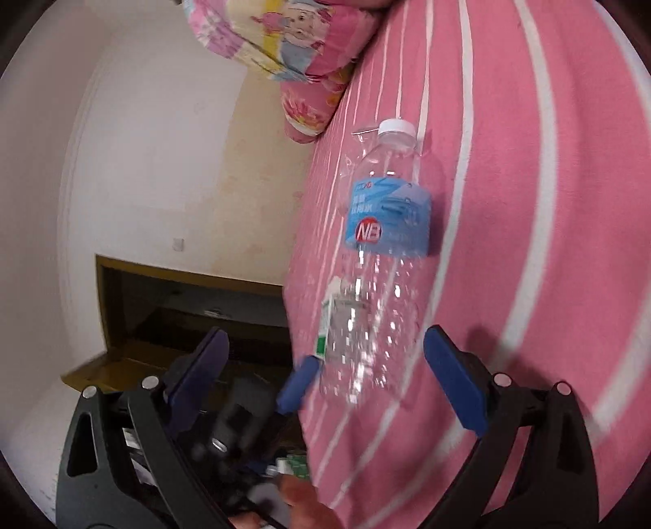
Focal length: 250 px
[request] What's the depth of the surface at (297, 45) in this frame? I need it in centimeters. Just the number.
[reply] 31.3
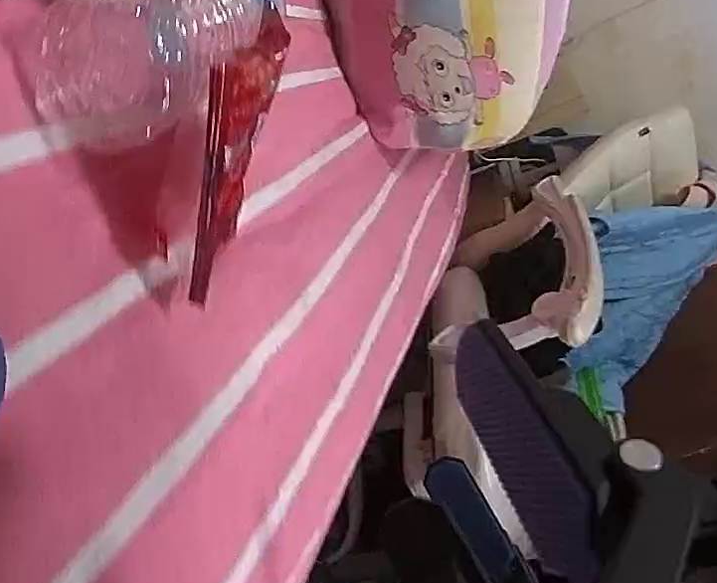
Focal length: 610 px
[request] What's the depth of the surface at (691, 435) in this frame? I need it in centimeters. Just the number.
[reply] 126.4
